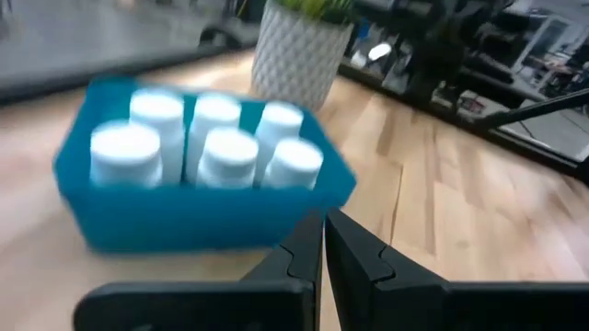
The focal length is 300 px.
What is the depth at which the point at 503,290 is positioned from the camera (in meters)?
0.035

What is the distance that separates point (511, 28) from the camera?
1.367 ft

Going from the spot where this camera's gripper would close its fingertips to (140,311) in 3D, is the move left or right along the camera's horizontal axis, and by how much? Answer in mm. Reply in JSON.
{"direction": "left", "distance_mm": 29}

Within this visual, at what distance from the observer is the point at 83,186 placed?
150 millimetres

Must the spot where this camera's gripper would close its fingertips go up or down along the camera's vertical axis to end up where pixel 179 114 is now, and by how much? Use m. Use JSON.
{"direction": "up", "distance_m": 0.058}

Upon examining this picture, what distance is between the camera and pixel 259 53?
1.455 feet

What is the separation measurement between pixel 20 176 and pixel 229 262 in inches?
6.60

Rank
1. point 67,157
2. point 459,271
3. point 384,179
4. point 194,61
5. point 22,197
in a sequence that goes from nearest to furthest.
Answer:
point 67,157, point 22,197, point 459,271, point 384,179, point 194,61

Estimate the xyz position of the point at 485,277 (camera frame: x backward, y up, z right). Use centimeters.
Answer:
(-27.3, -10.1, 17.4)

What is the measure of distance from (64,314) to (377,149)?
14.66 inches

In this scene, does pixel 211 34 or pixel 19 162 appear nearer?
pixel 19 162

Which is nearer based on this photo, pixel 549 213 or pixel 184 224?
pixel 184 224

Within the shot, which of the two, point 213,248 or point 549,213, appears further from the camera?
point 549,213

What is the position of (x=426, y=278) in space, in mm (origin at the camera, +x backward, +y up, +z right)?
(-58, -22, 25)

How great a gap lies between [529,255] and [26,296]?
43.2cm

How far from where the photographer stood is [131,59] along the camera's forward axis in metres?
0.397

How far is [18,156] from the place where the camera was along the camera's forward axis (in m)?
0.232

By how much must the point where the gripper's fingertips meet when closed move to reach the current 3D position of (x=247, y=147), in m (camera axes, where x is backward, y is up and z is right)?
(-0.093, 0.033, -0.044)

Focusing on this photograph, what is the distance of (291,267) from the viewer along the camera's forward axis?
6.4 centimetres

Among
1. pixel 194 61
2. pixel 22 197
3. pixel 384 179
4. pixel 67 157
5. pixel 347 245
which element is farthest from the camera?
pixel 194 61

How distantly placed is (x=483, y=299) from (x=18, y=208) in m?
0.265

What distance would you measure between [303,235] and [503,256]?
319mm

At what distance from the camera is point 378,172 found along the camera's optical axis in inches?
14.69

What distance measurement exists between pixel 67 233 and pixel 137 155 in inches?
3.32

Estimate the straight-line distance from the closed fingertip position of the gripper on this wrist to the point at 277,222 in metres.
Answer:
0.106

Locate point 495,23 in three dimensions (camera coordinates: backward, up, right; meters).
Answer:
(-0.421, 0.207, 0.284)

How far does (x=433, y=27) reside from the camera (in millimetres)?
433
